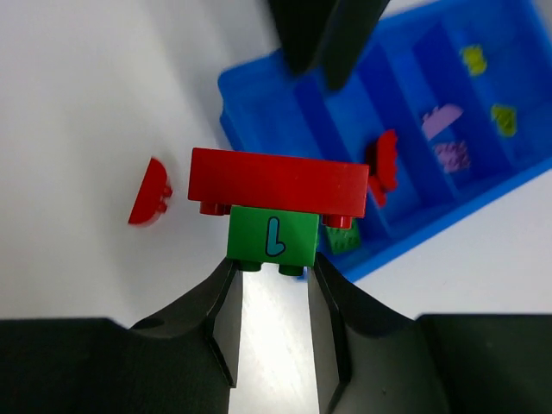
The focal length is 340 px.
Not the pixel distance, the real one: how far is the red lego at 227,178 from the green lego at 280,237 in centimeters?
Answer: approx 2.8 cm
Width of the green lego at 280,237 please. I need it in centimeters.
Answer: It measures about 1.8 cm.
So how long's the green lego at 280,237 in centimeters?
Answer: 3.1 cm, roughly.
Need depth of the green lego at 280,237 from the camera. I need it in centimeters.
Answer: Depth: 12.0 cm.
